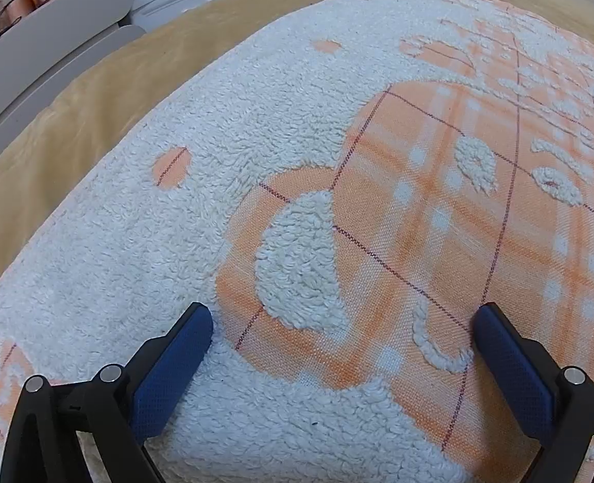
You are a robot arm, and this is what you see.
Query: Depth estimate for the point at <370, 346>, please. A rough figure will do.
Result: 9 centimetres
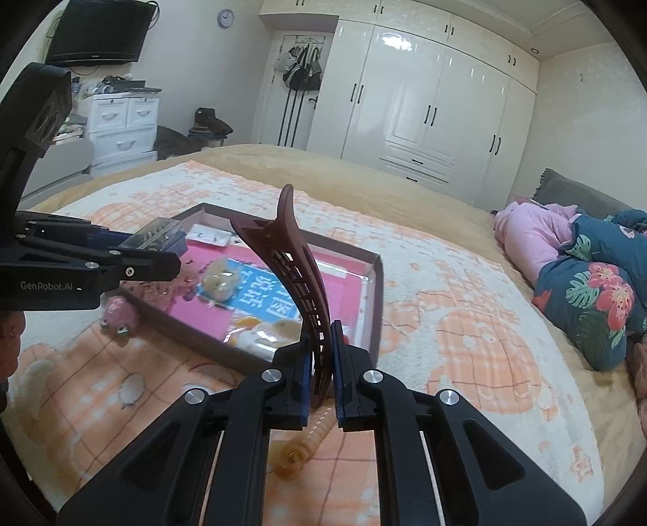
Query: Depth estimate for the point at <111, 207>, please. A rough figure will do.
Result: 36 centimetres
